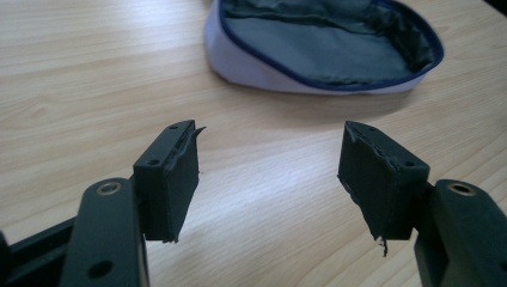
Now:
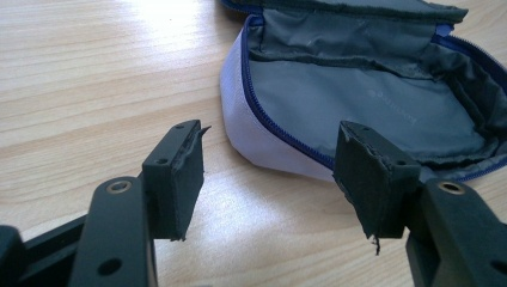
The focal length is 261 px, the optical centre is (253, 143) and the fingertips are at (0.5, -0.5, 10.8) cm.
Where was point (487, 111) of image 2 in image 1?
[414, 53]
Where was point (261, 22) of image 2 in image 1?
out of view
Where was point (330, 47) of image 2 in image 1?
[291, 8]
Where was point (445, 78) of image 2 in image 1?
[386, 33]
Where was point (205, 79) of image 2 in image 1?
[190, 32]
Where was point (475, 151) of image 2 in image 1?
[404, 80]
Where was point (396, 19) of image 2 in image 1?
out of view
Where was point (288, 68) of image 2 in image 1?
[259, 24]
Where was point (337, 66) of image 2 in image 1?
[298, 23]
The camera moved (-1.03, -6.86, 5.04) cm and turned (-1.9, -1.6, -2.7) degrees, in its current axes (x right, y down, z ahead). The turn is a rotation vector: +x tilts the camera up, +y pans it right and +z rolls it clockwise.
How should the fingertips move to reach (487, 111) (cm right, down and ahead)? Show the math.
In image 1: (414, 53)
Lens distortion: small
Without the rotation = (414, 53) rotated by (1.9, 1.6, 2.7) degrees = (431, 50)
Disparity in y = 50 - 111 = -61 px
Pixels from centre = 50 - 143 = -93 px
Depth = (focal length × move down - pixels from centre × move ahead) / disparity = (261 × (-6.86) - (-93) × 5.04) / (-61) = (-1790.46 - (-468.72)) / (-61) = -1321.74 / (-61) = 21.7 cm
Right of the camera ≈ 19.7 cm
Down from the camera ≈ -2.7 cm
From the fingertips = (right, down, depth) - fingertips = (19.7, -2.7, 21.7) - (0.5, -0.5, 10.8) = (19.2, -2.2, 10.9) cm
If I closed now, would that point be between the fingertips? no
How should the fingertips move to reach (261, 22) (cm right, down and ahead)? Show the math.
In image 1: out of view, so can't triangulate
Estimated depth ≈ 19.7 cm
Right of the camera ≈ 0.6 cm
Down from the camera ≈ -9.3 cm
From the fingertips = (right, down, depth) - fingertips = (0.6, -9.3, 19.7) - (0.5, -0.5, 10.8) = (0.1, -8.8, 8.9) cm
If I closed now, would that point be between the fingertips? no
